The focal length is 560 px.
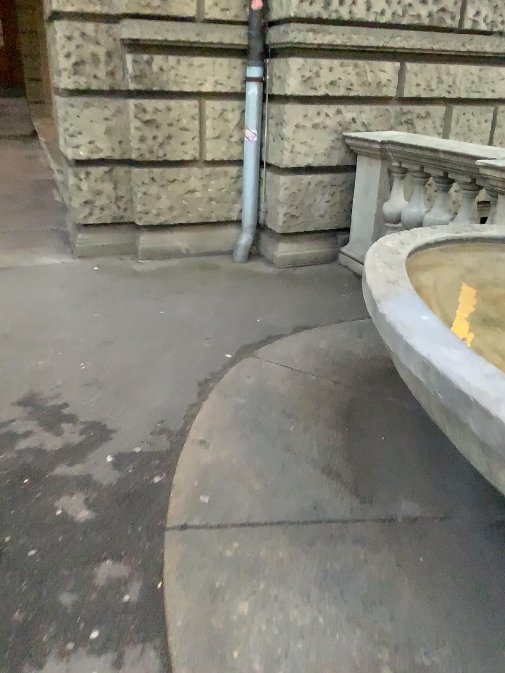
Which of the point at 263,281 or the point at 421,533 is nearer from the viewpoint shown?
the point at 421,533

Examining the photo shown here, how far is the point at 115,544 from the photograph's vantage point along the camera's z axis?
1.86 metres

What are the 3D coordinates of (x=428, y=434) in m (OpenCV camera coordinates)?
(0.79, 0.46, 2.47)

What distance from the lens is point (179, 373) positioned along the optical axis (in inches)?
115

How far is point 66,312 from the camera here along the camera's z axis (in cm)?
364

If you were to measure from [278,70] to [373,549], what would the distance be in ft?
11.7

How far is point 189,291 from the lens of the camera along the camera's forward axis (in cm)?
404

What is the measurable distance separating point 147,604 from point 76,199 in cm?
367

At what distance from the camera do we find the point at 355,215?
4.49 m

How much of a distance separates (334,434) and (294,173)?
102 inches

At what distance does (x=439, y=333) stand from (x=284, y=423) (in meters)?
1.12

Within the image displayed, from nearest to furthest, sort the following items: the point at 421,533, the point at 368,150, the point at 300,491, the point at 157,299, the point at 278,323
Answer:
the point at 421,533, the point at 300,491, the point at 278,323, the point at 157,299, the point at 368,150

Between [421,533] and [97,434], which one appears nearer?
[421,533]

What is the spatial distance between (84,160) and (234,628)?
383 centimetres

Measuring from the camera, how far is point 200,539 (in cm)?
188

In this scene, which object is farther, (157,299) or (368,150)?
(368,150)

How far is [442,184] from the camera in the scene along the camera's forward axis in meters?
3.75

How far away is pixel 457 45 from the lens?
444cm

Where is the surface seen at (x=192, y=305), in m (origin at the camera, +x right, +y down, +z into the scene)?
(-0.41, -0.16, 3.81)

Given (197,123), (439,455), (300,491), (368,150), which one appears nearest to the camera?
(300,491)

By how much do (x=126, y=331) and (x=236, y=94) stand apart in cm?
224

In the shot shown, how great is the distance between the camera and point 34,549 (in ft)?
6.01

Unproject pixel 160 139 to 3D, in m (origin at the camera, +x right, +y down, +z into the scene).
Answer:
(-0.73, -1.51, 4.45)
